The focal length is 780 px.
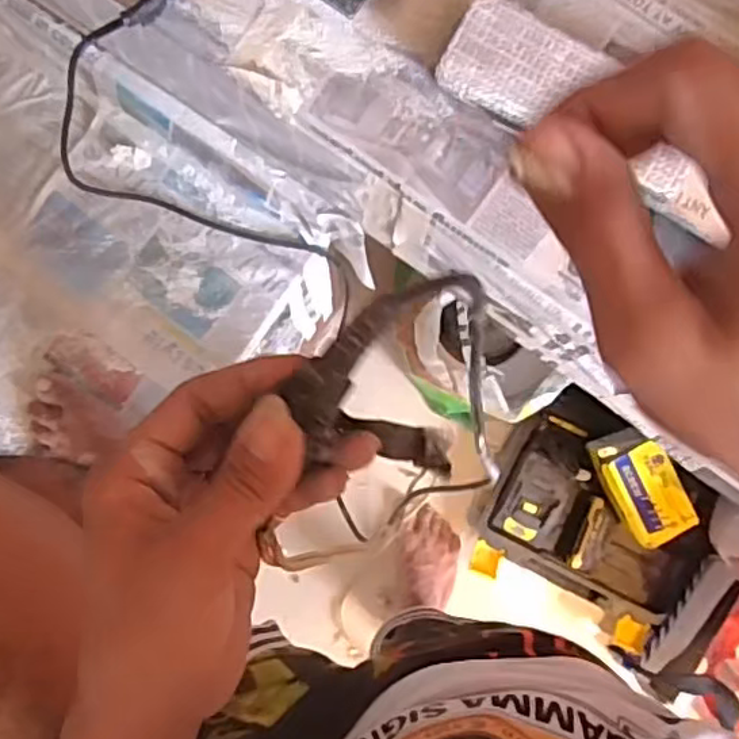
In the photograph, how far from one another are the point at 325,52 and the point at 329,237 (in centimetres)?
26.7

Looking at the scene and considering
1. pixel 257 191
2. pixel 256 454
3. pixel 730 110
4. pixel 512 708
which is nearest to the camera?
pixel 730 110

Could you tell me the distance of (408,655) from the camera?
553 mm

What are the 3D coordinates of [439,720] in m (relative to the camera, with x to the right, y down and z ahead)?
(0.034, 0.177, 0.393)

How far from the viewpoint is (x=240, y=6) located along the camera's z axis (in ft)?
1.95

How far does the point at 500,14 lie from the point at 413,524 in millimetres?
906

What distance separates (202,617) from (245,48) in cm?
46.3

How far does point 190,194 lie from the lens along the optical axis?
86.4 centimetres

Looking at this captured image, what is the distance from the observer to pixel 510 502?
1.28m

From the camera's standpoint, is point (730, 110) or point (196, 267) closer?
point (730, 110)

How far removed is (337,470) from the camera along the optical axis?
298 millimetres

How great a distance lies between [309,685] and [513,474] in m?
0.85

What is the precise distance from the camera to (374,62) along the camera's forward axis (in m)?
0.60

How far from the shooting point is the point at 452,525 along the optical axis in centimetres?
132.8

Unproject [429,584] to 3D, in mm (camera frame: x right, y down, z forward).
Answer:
(96, 352, 1279)

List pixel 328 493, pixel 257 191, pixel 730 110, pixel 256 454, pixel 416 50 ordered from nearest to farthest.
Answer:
pixel 730 110, pixel 256 454, pixel 328 493, pixel 416 50, pixel 257 191

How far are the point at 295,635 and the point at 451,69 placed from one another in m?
1.01

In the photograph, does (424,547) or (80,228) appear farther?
(424,547)

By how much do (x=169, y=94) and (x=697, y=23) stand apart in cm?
46.9

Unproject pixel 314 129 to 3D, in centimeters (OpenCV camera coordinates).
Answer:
(-4.3, -18.5, 60.3)

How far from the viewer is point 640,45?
23.38 inches

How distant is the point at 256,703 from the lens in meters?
0.46

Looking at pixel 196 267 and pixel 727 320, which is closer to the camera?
pixel 727 320
